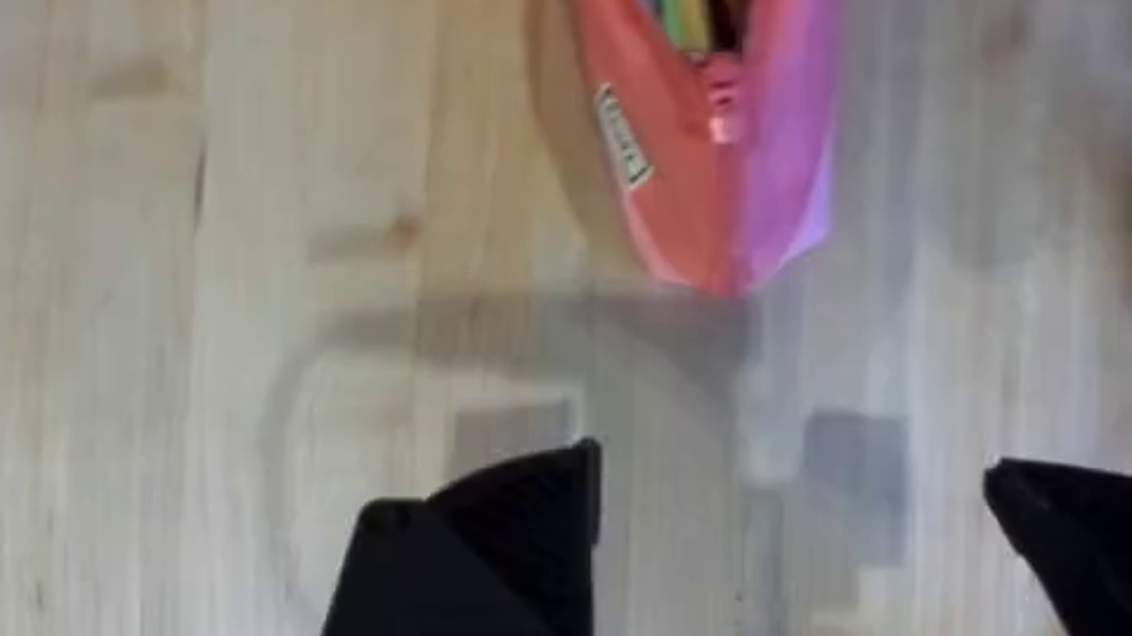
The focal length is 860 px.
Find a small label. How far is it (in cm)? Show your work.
Position in the image: (627, 154)
Endpoints: (597, 96), (641, 182)
Apparent size = √((641 − 597)² + (182 − 96)²) = 97 px
True size ≈ 3.8 cm
Depth = focal length × true size ÷ apparent size = 860 × 3.8 ÷ 97 = 33.7 cm
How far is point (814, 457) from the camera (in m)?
0.362
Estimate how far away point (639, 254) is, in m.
0.350
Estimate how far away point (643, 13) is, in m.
0.273
